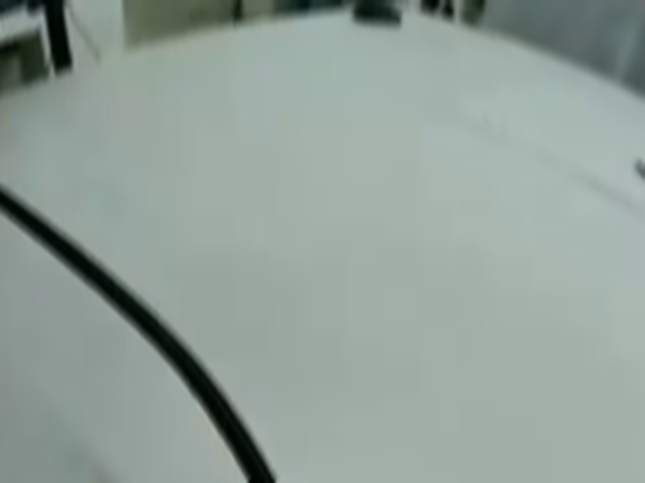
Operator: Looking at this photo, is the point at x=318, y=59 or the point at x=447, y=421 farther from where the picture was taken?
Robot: The point at x=318, y=59
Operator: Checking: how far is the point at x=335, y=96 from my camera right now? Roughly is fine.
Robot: 540 millimetres
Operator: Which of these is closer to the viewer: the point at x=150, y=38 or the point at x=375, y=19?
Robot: The point at x=375, y=19
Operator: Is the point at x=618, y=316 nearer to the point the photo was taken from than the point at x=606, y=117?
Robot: Yes
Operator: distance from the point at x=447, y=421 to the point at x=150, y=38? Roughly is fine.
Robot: 4113 millimetres
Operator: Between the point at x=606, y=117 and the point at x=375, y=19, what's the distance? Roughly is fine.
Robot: 494 millimetres
